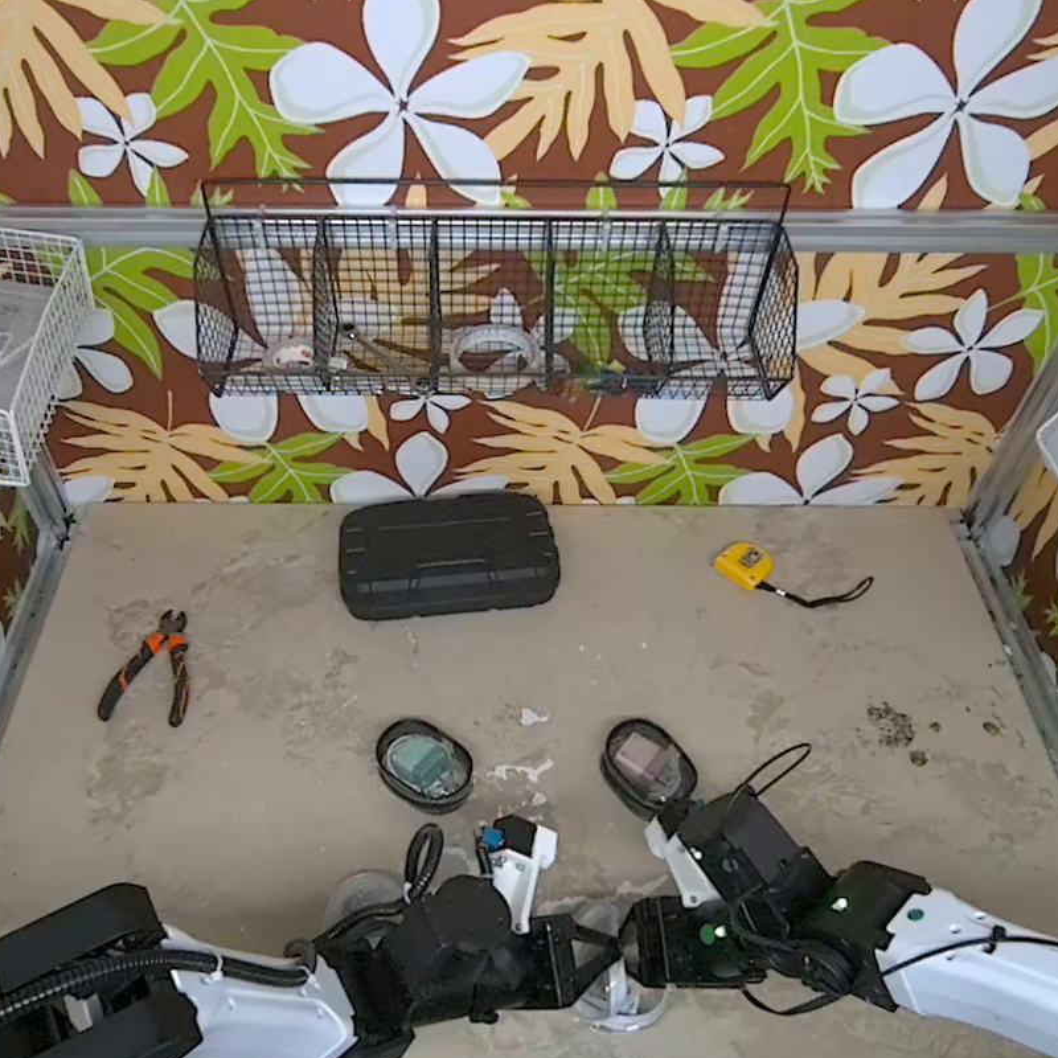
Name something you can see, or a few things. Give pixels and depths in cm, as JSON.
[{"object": "orange black pliers", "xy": [172, 636], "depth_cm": 109.4}, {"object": "yellow tape measure", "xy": [749, 565], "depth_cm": 115.9}, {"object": "black hard case", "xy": [454, 552], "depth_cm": 112.0}]
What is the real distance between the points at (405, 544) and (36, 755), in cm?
45.7
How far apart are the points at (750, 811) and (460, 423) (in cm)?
64.8
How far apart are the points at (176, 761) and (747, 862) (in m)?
0.609
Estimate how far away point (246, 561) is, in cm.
119.0
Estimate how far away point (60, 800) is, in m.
0.983
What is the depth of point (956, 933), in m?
0.569
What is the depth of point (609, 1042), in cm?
83.7
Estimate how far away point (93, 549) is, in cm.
120.6
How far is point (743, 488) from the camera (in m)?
1.256
